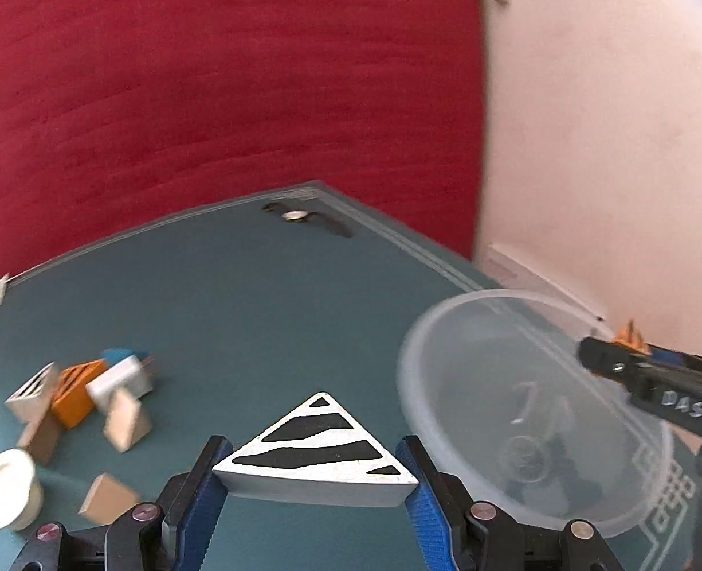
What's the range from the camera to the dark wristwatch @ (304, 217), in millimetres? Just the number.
520
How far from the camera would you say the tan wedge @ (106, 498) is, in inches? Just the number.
5.8
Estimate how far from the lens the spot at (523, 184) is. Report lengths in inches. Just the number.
33.3
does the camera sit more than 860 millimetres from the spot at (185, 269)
no
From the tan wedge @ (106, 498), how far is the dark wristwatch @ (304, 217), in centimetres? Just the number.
44.3
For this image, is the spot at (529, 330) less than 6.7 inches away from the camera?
no
